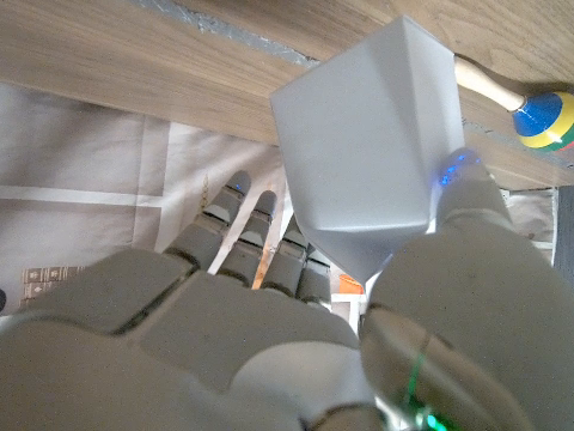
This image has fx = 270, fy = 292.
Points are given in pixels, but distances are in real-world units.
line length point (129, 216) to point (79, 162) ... 93 mm
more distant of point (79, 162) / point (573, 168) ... point (573, 168)
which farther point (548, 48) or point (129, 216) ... point (129, 216)
